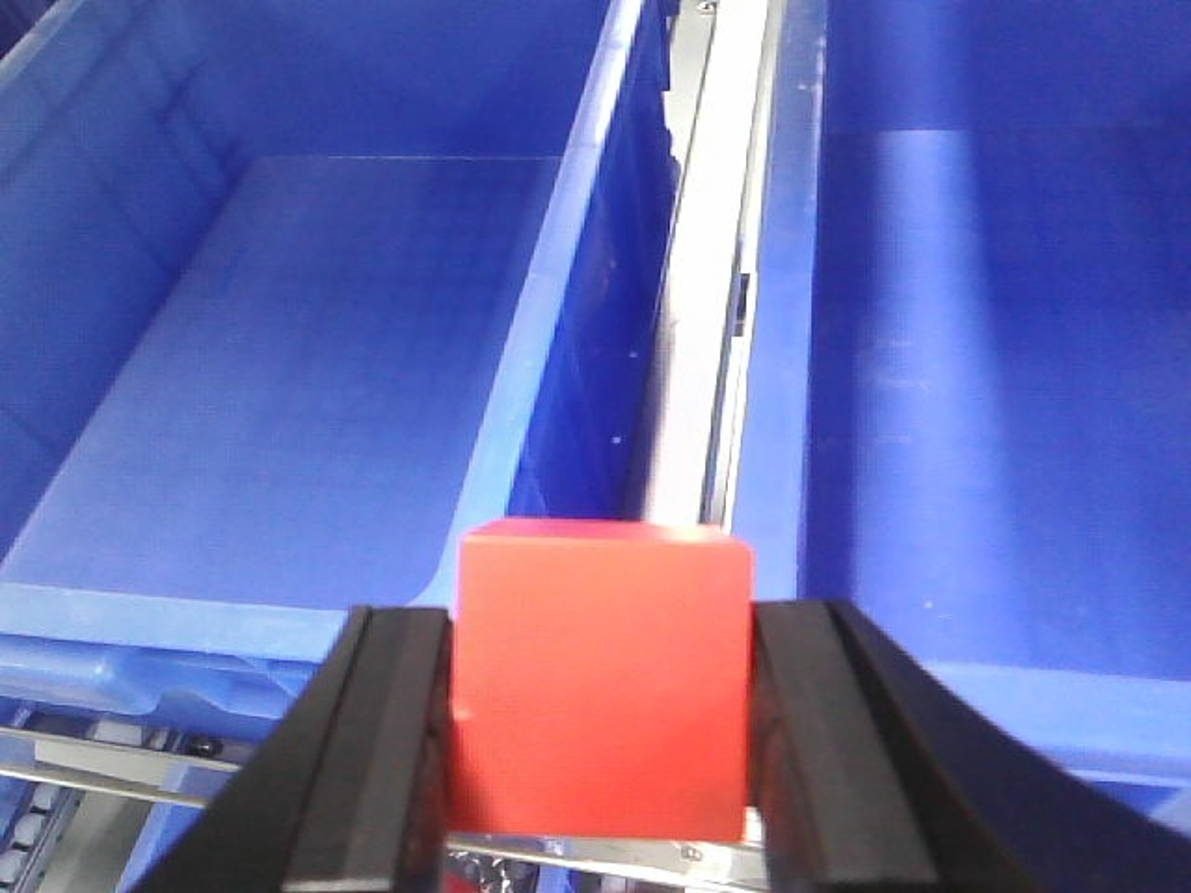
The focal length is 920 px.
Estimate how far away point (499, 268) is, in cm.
56.2
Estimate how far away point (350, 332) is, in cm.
54.8
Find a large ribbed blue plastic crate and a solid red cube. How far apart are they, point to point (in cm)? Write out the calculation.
Large ribbed blue plastic crate: at (317, 373), depth ≈ 53.2 cm
Solid red cube: at (600, 679), depth ≈ 9.9 cm
Difference across the image ≈ 16.9 cm
Depth difference = 53.2 − 9.9 = 43.3 cm
Distance = √(difference across the image² + depth difference²) = √(16.9² + 43.3²) = 46.5 cm
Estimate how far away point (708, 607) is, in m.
0.099
